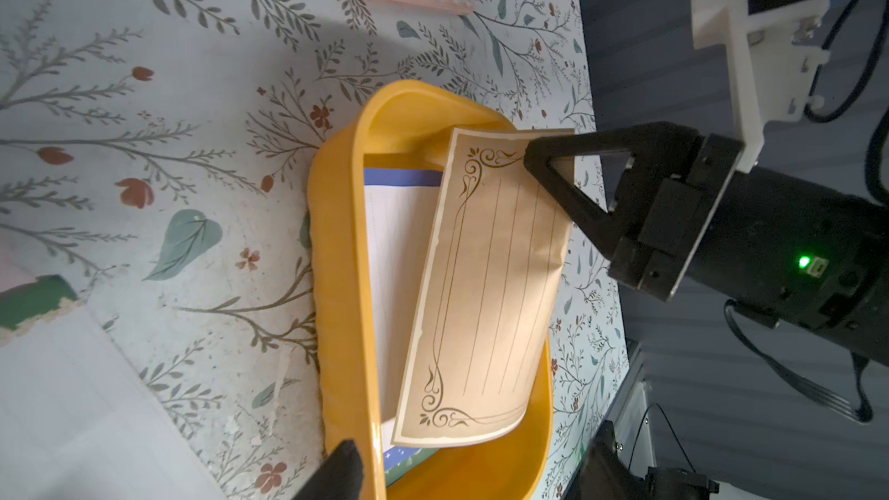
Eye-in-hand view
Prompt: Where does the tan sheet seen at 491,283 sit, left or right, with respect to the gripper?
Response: right

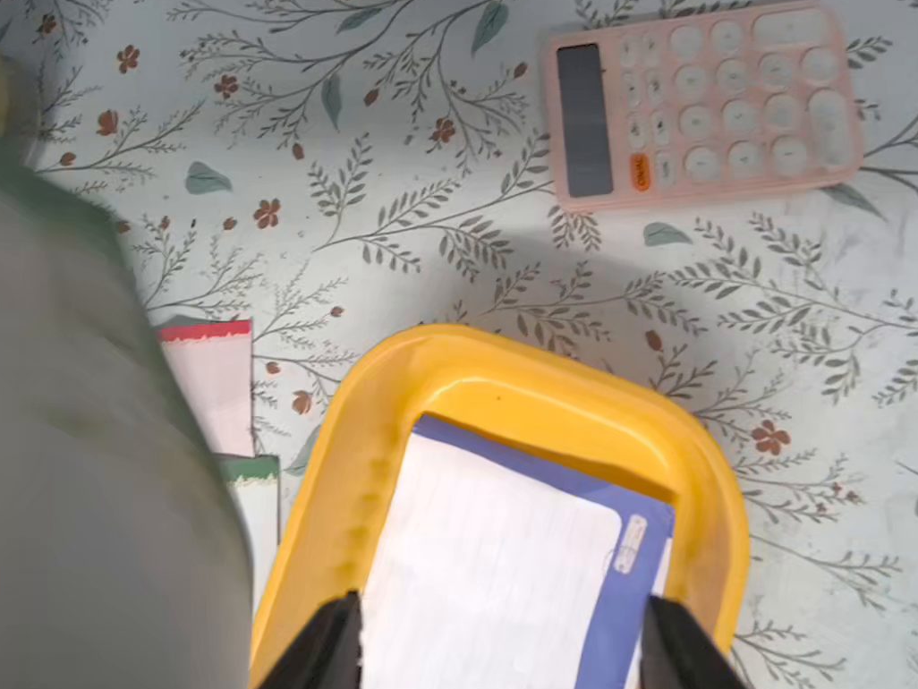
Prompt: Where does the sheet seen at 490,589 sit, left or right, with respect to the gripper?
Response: left

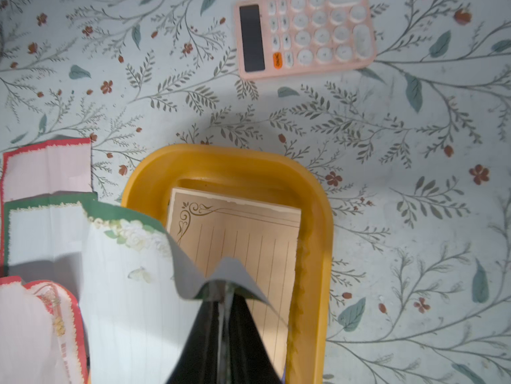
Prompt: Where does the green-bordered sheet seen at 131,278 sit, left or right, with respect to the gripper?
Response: left

